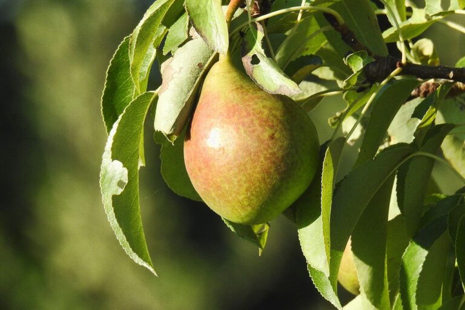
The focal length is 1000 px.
[request] Give me the range from the camera to the green leaf seen at (126,180). Measure in cm.
[reply] 51.3 cm.
[request] Judging from the image, how far is pixel (462,1) from the leaf stem seen at (289,11) (cm)?
[reply] 16.1 cm.
[request] Tell me the distance between the pear seen at (248,148) and the leaf with brown spot seen at (181,86). Measure in cm.
[reply] 5.0 cm.
[request] Depth reading at pixel (462,1) (cm)?
[reply] 62.7 cm.
[request] Could you estimate how far pixel (364,236) is from the camera (cm)?
[reply] 56.4 cm.
[request] Estimate how far from the lens the pear seen at (248,148) is. Measure in cm.
[reply] 48.2 cm.
[request] Between pixel (171,46) and the green leaf seen at (126,180), how far is it (cm)?
[reply] 7.4 cm.
